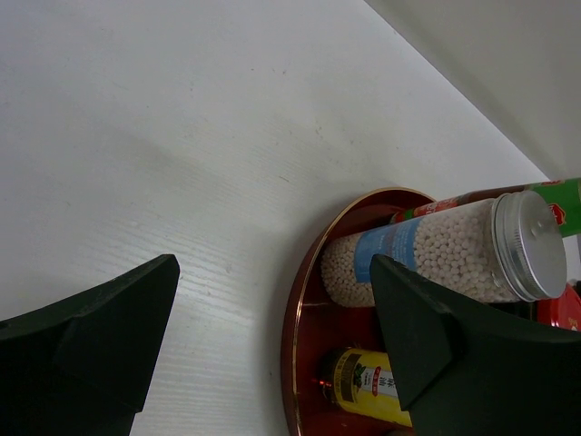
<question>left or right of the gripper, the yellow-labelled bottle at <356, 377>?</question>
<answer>right</answer>
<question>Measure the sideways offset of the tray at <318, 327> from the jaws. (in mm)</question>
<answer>right by 31 mm</answer>
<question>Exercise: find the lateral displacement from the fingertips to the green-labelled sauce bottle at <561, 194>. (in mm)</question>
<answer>right by 181 mm</answer>
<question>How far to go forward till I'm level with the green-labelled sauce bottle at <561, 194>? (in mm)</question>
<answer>approx. 73 mm</answer>
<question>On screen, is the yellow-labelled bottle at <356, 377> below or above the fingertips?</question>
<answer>below</answer>
